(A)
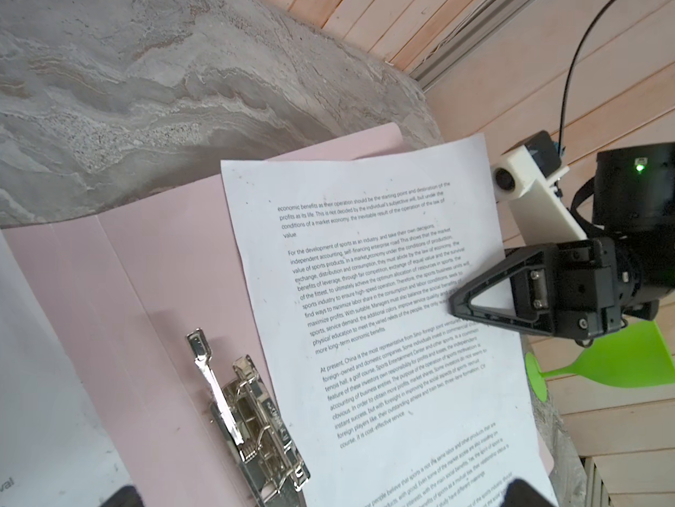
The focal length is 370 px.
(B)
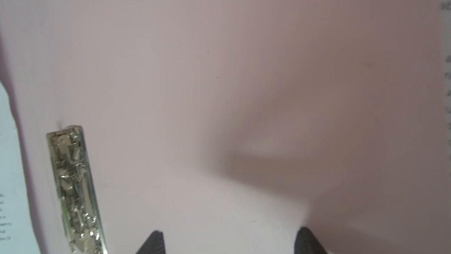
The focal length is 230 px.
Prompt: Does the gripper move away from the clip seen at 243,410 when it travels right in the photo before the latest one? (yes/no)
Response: Yes.

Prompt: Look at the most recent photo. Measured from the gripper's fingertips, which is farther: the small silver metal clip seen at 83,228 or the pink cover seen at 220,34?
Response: small silver metal clip

